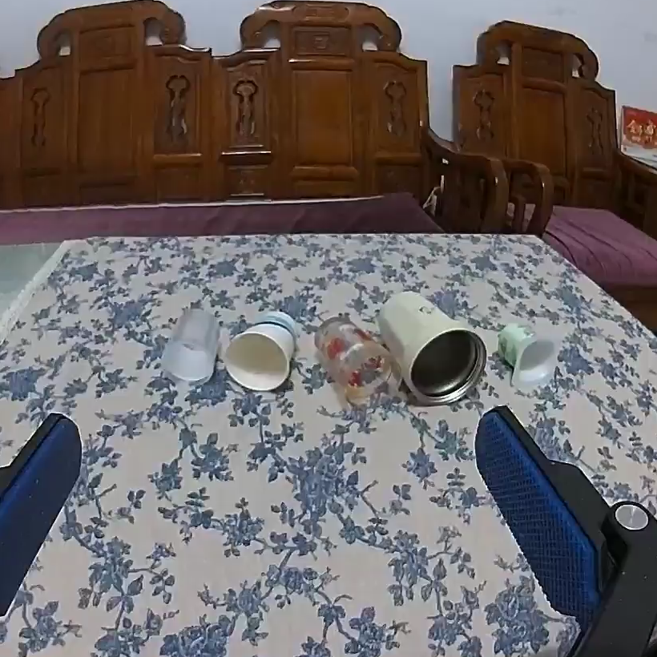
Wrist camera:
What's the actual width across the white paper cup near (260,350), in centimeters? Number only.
8.7
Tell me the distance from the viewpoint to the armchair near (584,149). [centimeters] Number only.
154.4
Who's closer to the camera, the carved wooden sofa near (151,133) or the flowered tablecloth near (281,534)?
flowered tablecloth
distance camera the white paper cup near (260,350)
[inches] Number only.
20.4
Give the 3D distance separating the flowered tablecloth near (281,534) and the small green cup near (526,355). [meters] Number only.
0.346
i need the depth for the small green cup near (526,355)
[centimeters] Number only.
51.5
